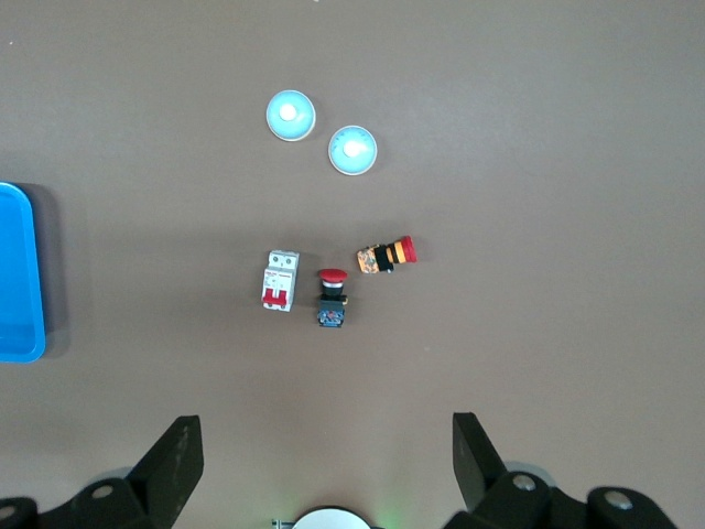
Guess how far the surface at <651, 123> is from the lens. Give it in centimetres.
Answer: 55.2 cm, roughly.
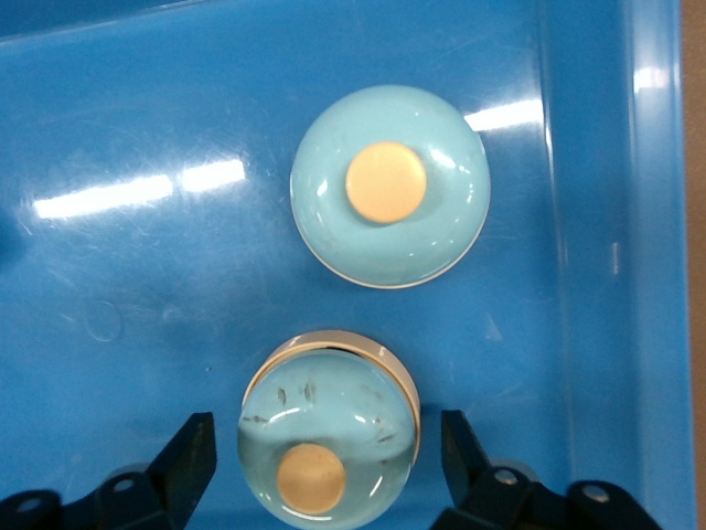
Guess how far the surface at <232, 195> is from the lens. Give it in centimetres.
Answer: 15.4 cm, roughly.
